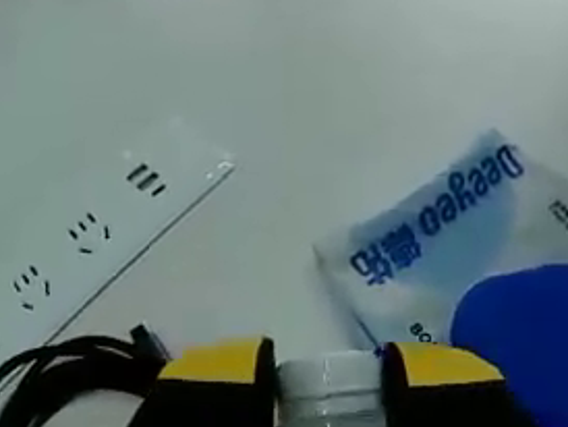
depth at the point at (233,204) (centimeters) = 21.0
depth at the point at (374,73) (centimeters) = 25.7
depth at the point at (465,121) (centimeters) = 22.5
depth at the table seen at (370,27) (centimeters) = 29.0
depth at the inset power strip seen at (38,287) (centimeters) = 19.3
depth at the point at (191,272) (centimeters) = 19.1
